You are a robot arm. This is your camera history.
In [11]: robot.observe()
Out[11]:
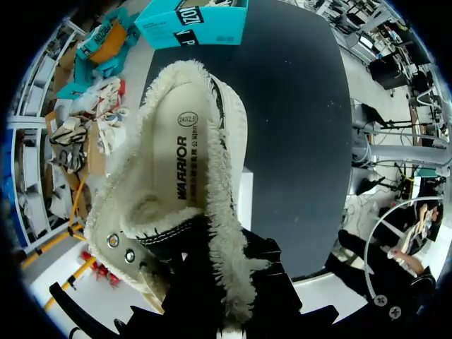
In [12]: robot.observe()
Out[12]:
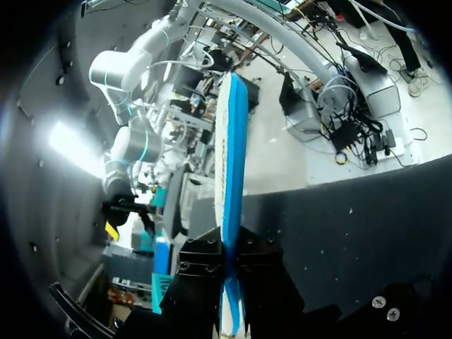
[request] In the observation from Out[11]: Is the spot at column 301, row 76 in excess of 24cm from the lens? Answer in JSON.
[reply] {"result": true}
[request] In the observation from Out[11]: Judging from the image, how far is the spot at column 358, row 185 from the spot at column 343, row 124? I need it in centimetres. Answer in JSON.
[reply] {"result_cm": 85.5}
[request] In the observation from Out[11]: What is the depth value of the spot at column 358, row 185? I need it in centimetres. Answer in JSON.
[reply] {"result_cm": 87.2}
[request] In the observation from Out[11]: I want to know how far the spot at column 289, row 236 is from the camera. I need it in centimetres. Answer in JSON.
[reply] {"result_cm": 41.5}
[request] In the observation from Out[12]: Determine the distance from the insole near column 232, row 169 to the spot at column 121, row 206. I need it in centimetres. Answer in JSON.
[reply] {"result_cm": 34.0}
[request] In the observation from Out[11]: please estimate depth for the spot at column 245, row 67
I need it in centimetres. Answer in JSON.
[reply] {"result_cm": 33.7}
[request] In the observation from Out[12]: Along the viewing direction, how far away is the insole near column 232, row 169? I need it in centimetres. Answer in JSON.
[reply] {"result_cm": 7.9}
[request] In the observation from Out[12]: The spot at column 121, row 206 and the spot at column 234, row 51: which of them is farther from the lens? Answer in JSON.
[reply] {"result": "spot at column 234, row 51"}
